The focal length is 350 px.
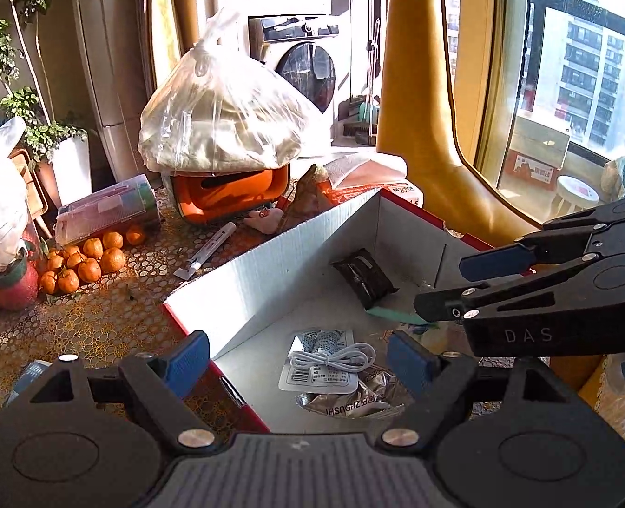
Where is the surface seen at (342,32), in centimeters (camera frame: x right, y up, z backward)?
(20.3, 138.8, -186.6)

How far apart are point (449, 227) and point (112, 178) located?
64.86 inches

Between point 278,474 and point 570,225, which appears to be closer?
point 278,474

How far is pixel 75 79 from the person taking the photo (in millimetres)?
1213

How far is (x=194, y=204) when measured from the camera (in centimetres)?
49.6

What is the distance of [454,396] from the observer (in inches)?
2.86

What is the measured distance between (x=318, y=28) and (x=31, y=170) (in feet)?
5.41

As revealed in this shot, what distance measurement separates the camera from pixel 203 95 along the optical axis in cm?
40.2

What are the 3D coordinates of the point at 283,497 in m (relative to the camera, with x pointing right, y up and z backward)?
(-0.004, -0.038, -0.045)

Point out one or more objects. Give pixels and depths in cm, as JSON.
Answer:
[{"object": "tangerines", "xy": [84, 264], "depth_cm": 42.5}, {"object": "printed sachet", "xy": [322, 382], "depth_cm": 28.7}]

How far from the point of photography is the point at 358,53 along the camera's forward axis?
2096mm

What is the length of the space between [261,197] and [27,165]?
1325mm

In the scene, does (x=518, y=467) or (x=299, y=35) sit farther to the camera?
(x=299, y=35)

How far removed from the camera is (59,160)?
1.22 m

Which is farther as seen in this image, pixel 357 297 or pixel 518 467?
pixel 357 297

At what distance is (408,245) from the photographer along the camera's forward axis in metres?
0.41

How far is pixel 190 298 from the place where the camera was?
0.28 meters

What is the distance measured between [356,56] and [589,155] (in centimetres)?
168.9
